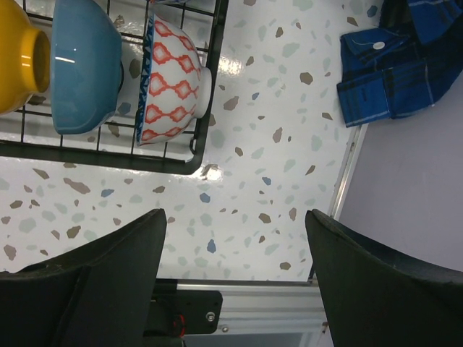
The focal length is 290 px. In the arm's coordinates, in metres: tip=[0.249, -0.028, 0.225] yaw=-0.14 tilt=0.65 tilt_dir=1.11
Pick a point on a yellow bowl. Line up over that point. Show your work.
Yellow bowl: at (24, 45)
Where the gripper would land: (200, 157)
Error right in the image ≈ -0.135 m
Error up in the image ≈ 0.099 m
Image right, in the arm's axes = (cos(yaw), sin(yaw)) = (cos(-0.14), sin(-0.14)) = (0.990, -0.140)
Image up, in the arm's axes = (-sin(yaw), cos(yaw)) = (0.140, 0.990)
Move = error right × image right + error up × image up = -0.135 × (0.990, -0.140) + 0.099 × (0.140, 0.990) = (-0.120, 0.117) m
Target = tip + move = (0.249, -0.028) + (-0.120, 0.117) = (0.129, 0.089) m
Length of the move = √((-0.120)² + 0.117²) = 0.168 m
Already lined up (within 0.02 m)? 0.168 ≥ 0.02, so no
